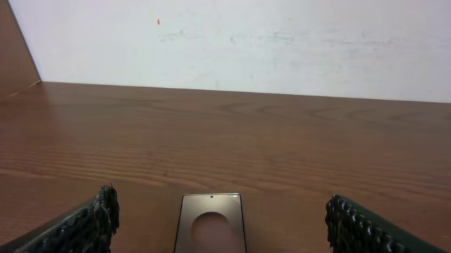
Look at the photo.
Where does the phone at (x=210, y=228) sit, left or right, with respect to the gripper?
left
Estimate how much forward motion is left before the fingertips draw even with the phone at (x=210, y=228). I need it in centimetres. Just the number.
11.7
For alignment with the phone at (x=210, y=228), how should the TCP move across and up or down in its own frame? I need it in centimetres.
left 1.9 and down 15.4
